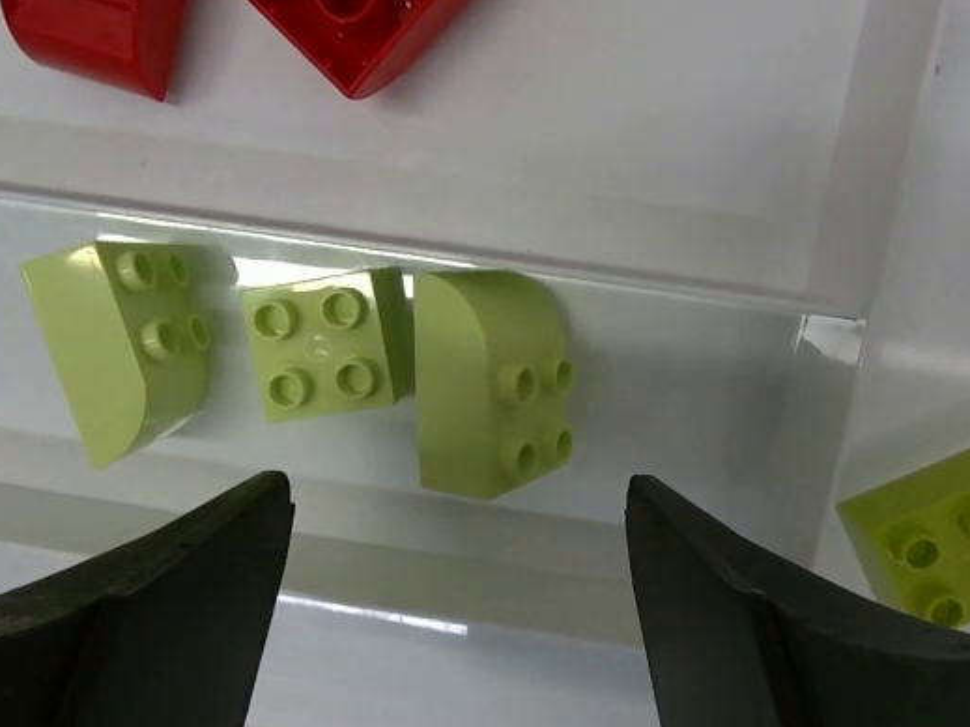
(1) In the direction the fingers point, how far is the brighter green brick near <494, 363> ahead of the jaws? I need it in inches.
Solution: Approximately 0.9 inches.
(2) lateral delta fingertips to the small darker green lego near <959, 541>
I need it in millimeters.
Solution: My estimate is 114 millimeters to the right.
